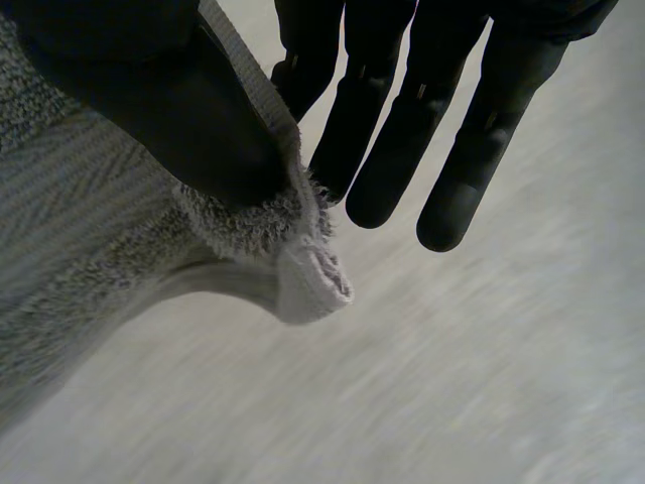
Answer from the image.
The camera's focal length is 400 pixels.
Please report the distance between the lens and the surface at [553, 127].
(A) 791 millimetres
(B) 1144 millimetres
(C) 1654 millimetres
(A)
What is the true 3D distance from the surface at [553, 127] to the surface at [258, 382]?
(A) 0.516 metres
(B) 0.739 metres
(B)
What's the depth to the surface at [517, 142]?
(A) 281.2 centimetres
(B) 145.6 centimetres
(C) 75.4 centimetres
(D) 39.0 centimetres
(C)
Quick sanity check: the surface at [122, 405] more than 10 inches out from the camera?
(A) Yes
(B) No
(A)
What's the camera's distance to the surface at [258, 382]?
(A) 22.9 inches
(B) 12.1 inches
(A)
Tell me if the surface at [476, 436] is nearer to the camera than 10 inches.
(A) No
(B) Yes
(A)
